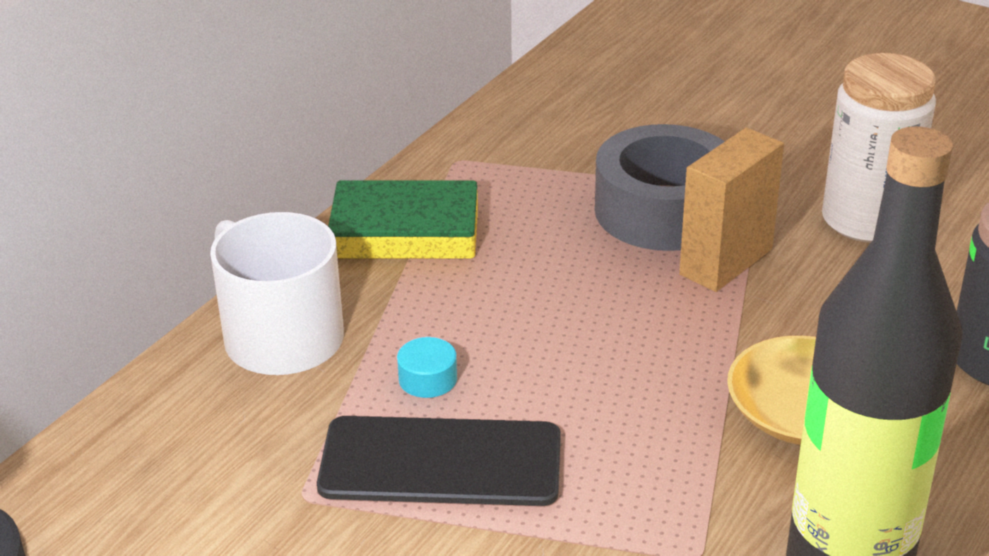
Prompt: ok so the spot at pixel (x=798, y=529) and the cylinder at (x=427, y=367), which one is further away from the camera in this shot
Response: the cylinder at (x=427, y=367)

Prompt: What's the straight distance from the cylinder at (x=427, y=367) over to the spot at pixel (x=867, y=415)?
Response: 13.5 inches

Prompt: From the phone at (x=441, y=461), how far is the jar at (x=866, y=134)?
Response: 16.3 inches

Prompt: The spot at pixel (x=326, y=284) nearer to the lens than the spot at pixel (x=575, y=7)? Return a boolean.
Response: true

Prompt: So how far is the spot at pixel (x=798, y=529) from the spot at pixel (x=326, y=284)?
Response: 14.5 inches

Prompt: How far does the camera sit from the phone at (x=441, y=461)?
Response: 40.0 inches

